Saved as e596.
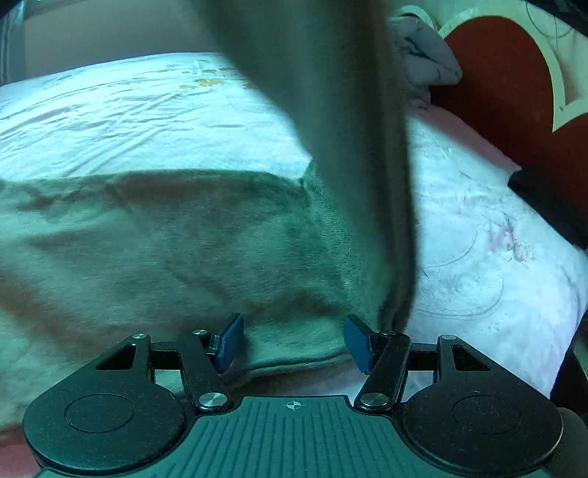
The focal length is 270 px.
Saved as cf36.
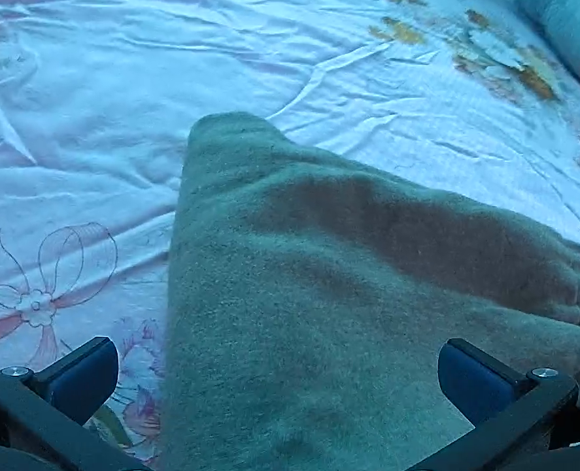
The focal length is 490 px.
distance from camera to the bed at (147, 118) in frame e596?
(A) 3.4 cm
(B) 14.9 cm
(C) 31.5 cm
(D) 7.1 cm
C
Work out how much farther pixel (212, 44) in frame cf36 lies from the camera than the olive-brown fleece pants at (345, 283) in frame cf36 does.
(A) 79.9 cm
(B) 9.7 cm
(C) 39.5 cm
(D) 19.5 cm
D
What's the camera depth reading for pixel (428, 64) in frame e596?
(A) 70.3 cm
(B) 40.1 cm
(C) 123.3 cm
A
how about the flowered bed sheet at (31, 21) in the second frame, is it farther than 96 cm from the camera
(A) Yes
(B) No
B
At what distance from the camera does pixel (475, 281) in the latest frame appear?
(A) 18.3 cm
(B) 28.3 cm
B
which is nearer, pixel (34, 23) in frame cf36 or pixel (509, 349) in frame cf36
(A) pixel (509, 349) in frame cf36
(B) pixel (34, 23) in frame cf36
A
